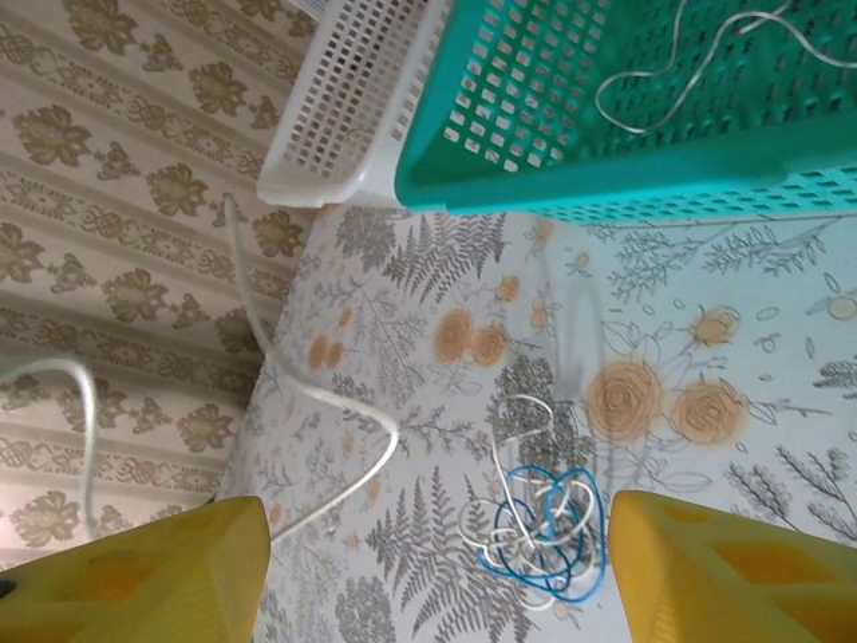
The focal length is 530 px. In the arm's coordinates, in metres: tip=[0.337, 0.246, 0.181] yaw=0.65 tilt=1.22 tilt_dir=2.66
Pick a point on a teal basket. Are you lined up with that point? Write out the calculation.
Teal basket: pixel (510, 134)
Going straight down, the gripper lands at: (793, 582)
Offset right in the picture ≈ -0.046 m
Offset up in the picture ≈ 0.237 m
Picture right, in the arm's axes = (cos(yaw), sin(yaw)) = (cos(0.65), sin(0.65)) = (0.796, 0.605)
Picture up, in the arm's axes = (-sin(yaw), cos(yaw)) = (-0.605, 0.796)
Move = offset right × picture right + offset up × picture up = -0.046 × (0.796, 0.605) + 0.237 × (-0.605, 0.796) = (-0.180, 0.161) m
New position = tip + move = (0.337, 0.246) + (-0.180, 0.161) = (0.157, 0.407) m
Distance to move = √((-0.180)² + 0.161²) = 0.241 m
Lined up (within 0.02 m)? 0.241 ≥ 0.02, so no
